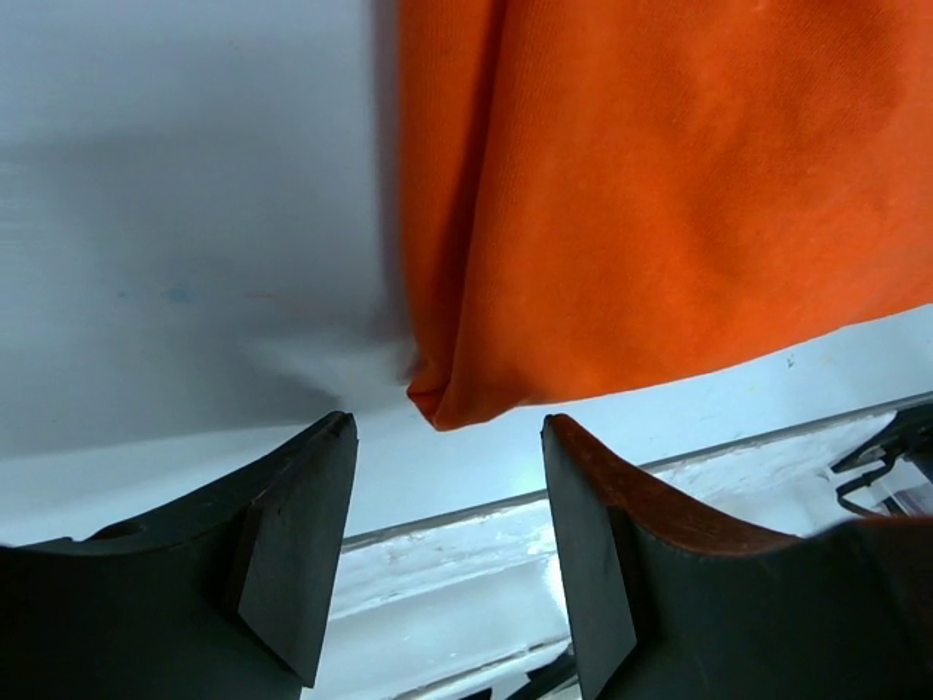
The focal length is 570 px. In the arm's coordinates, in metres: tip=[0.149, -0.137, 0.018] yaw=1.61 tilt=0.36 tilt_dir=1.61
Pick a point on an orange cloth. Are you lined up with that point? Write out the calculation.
Orange cloth: pixel (656, 190)
Spot straight below the gripper: (448, 420)
Error right in the picture ≈ 0.047 m
Error up in the picture ≈ 0.057 m
Picture right, in the arm's axes = (cos(yaw), sin(yaw)) = (cos(1.61), sin(1.61)) = (-0.039, 0.999)
Picture up, in the arm's axes = (-sin(yaw), cos(yaw)) = (-0.999, -0.039)
Move = error right × picture right + error up × picture up = 0.047 × (-0.039, 0.999) + 0.057 × (-0.999, -0.039) = (-0.059, 0.045) m
Target = tip + move = (0.149, -0.137) + (-0.059, 0.045) = (0.090, -0.092) m
Length of the move = √((-0.059)² + 0.045²) = 0.074 m
Lined up (within 0.02 m)? 0.074 ≥ 0.02, so no
